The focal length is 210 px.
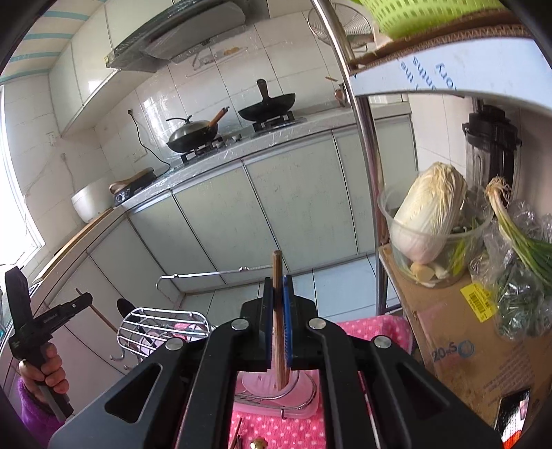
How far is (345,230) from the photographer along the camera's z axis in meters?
1.013

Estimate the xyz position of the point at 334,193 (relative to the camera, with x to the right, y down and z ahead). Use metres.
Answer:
(0.254, -0.154, 0.911)

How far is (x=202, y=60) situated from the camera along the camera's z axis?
1016 mm

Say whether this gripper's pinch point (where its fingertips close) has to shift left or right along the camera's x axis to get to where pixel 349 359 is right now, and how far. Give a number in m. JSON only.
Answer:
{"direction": "right", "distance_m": 0.022}

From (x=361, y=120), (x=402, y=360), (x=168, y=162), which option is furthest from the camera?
(x=168, y=162)

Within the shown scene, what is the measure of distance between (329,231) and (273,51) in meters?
1.161

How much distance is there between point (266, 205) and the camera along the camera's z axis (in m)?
0.956

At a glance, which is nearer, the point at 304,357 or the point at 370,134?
the point at 304,357

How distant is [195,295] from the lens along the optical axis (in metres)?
1.334

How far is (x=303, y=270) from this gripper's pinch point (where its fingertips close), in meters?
1.066

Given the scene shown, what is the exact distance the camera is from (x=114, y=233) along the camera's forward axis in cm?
88.3

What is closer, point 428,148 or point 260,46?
point 428,148

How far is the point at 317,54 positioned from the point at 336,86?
0.834 ft

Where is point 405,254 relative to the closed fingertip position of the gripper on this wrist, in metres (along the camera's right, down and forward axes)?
(0.224, 0.009, 0.193)

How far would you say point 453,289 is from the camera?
28.5cm

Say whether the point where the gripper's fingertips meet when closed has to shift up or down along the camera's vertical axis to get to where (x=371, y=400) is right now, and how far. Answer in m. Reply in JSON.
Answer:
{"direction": "down", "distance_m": 0.022}

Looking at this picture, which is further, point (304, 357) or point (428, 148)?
point (428, 148)

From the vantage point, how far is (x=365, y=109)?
1.067 ft

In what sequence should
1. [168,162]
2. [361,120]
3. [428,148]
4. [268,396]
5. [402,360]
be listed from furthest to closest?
[168,162] → [428,148] → [361,120] → [268,396] → [402,360]

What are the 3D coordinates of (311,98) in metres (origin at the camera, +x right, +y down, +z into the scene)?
(0.213, -0.820, 1.153)

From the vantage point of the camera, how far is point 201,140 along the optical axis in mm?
1030

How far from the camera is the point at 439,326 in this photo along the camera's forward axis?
0.818 feet

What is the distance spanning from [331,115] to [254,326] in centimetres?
85.8

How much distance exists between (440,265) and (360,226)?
2.326 feet

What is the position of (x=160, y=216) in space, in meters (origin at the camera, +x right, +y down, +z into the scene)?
(-0.618, -0.062, 1.005)

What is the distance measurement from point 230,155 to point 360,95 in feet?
2.088

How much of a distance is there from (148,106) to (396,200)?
166.0cm
